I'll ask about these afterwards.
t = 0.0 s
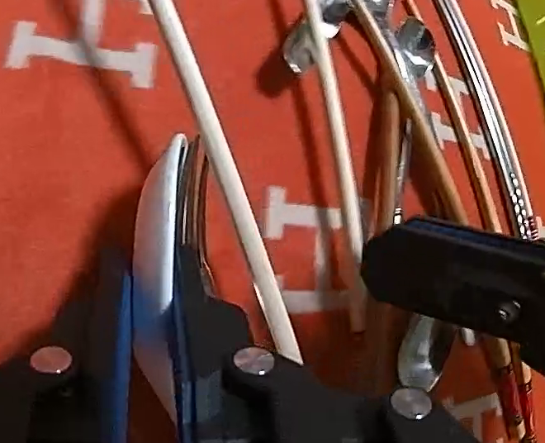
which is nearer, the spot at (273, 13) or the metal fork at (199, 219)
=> Of the spot at (273, 13) and the metal fork at (199, 219), the lower depth value goes to the metal fork at (199, 219).
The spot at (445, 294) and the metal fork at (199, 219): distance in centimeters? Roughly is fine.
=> The spot at (445, 294) and the metal fork at (199, 219) sit about 6 cm from each other.
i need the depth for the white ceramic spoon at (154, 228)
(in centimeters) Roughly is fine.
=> From the viewpoint of this photo, the white ceramic spoon at (154, 228) is 11 cm away.
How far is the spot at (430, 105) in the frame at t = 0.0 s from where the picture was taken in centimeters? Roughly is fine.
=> The spot at (430, 105) in the frame at t = 0.0 s lies at roughly 22 cm from the camera.
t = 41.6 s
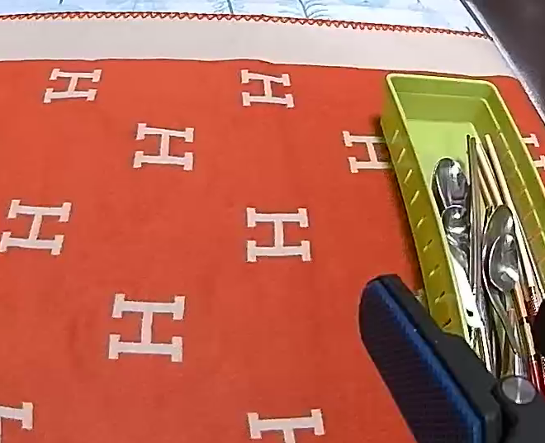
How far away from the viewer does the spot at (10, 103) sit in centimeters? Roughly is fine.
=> The picture puts the spot at (10, 103) at a depth of 39 cm.
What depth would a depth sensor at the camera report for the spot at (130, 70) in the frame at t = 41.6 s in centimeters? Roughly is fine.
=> From where the picture was taken, the spot at (130, 70) in the frame at t = 41.6 s is about 44 cm away.
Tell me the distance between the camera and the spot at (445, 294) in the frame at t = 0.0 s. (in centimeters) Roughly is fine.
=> The camera is separated from the spot at (445, 294) in the frame at t = 0.0 s by 12 cm.
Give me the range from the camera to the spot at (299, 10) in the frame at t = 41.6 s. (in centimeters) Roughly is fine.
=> From where the picture was taken, the spot at (299, 10) in the frame at t = 41.6 s is about 54 cm away.
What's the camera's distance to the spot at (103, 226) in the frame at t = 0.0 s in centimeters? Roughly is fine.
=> The spot at (103, 226) in the frame at t = 0.0 s has a depth from the camera of 14 cm.
